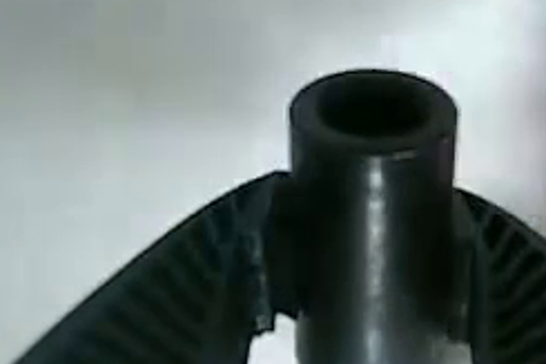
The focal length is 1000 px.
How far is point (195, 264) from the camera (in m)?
0.114
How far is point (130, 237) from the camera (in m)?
0.167
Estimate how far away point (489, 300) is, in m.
0.112
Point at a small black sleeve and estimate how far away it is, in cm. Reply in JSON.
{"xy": [375, 235], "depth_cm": 12.1}
